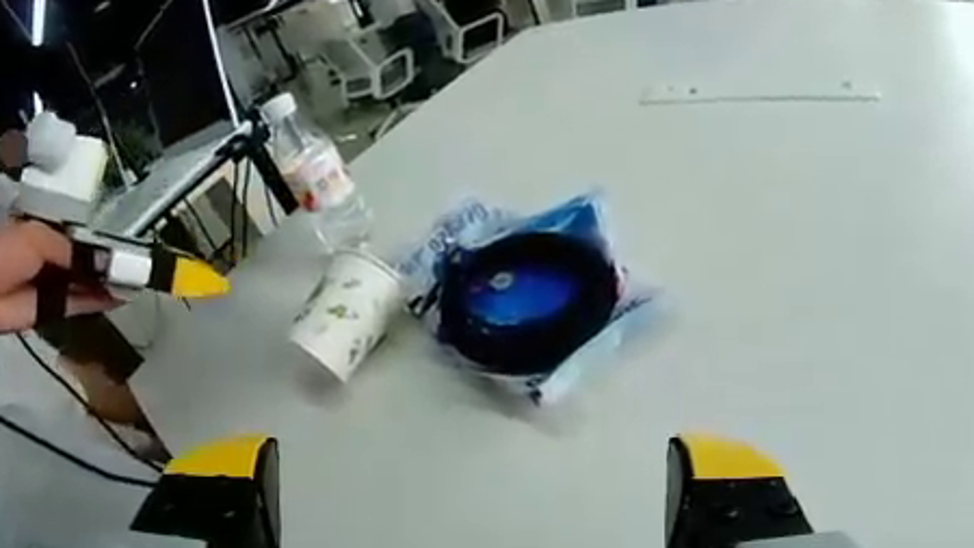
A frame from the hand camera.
Suppose the bottle located at (x=310, y=174) and a cup placed at the exact middle of the image trade positions. Which way does the bottle located at (x=310, y=174) travel, left or right?
right
For someone standing behind the camera and looking the same way, is the bottle located at (x=310, y=174) to their left or right?
left
Working up from the photo's lower edge, would the bottle located at (x=310, y=174) be met sooner than the cup?
no
